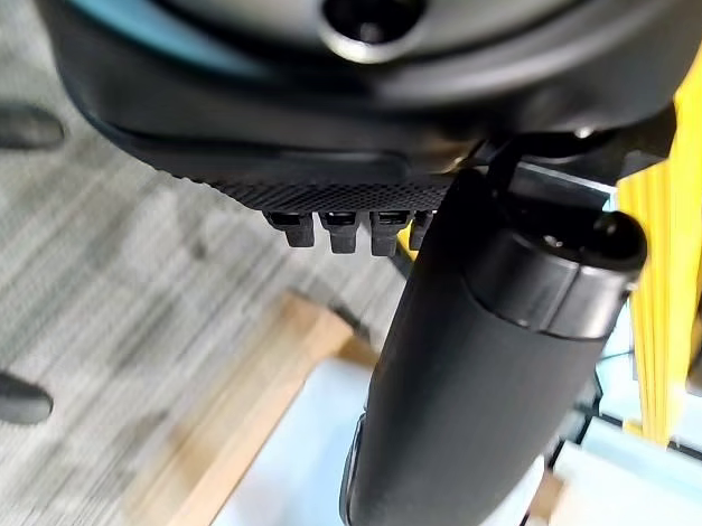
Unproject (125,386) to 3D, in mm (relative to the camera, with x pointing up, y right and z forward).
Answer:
(-218, -393, 604)

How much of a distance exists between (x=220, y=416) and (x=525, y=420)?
2.028ft

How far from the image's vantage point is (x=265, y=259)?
0.707m

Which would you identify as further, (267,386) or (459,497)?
(267,386)

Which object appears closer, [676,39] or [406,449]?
[676,39]

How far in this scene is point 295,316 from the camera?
24.59 inches

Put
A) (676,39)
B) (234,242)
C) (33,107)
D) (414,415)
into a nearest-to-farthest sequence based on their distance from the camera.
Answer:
(676,39)
(414,415)
(33,107)
(234,242)

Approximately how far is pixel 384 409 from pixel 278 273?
2.232 feet

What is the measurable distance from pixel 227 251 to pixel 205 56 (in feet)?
2.156

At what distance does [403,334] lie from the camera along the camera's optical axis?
0.065 metres

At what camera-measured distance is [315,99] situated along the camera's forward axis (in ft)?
0.146

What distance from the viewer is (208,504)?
53.1 centimetres

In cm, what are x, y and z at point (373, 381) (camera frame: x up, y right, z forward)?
(-2.8, 0.5, 7.8)

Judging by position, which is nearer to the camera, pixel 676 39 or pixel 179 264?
pixel 676 39

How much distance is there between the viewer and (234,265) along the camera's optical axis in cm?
67.3

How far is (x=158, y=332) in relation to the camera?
61.8 cm

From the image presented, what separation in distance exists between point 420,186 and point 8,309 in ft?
2.210

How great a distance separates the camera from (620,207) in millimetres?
331

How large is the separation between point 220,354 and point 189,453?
0.597ft

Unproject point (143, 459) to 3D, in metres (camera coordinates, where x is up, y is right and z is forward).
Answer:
(-0.361, -0.379, 0.623)

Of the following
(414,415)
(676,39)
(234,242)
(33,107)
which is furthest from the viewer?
(234,242)

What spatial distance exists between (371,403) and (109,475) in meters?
0.771

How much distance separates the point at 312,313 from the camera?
0.629 metres
